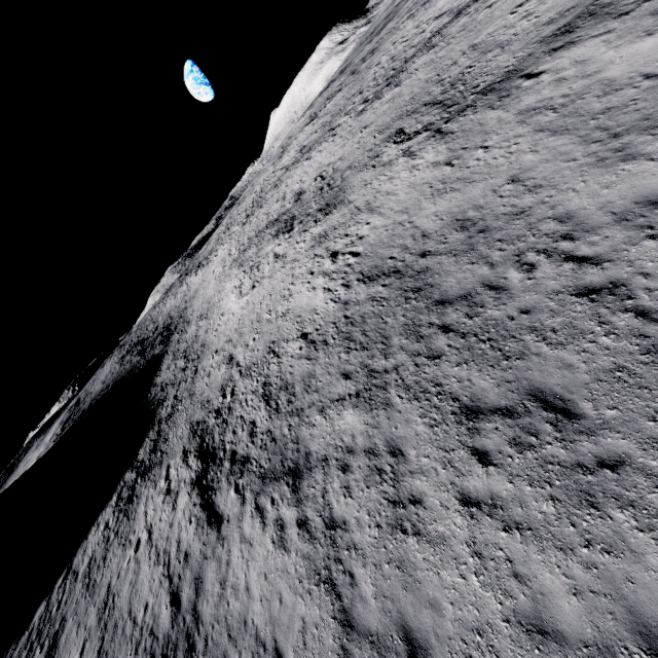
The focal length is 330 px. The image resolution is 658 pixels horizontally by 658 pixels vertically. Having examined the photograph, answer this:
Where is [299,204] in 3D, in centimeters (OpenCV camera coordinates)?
(-282, -1202, 3166)

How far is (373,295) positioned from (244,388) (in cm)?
916

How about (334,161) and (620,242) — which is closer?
(620,242)

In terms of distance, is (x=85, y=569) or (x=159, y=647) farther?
(x=85, y=569)

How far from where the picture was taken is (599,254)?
333 inches

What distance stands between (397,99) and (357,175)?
8948mm

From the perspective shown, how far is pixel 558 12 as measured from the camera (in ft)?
53.0

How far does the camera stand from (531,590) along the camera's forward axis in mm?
5949

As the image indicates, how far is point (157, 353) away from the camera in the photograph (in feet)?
148

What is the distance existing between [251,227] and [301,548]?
140 ft

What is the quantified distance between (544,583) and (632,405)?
3.72m

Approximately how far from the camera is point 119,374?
54.3 meters

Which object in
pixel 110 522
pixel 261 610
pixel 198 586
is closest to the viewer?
pixel 261 610

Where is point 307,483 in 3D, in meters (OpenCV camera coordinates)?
(-0.71, 5.19, 11.03)

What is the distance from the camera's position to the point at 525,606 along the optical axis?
5887 mm

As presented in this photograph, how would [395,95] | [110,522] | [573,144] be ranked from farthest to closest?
1. [395,95]
2. [110,522]
3. [573,144]

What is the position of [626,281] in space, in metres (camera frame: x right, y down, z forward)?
(6.96, -1.12, 7.70)

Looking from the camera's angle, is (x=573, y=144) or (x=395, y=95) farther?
(x=395, y=95)

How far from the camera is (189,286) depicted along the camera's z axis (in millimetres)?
61281

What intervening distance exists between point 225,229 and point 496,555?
229ft

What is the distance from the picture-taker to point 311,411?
12977 millimetres

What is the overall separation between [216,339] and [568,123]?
26.0 meters

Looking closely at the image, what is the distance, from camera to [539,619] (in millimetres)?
5684
